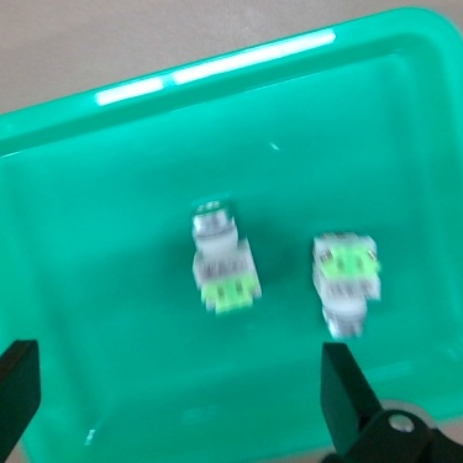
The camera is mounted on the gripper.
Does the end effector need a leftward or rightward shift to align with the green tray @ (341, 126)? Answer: right
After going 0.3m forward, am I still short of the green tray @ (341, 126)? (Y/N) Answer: N
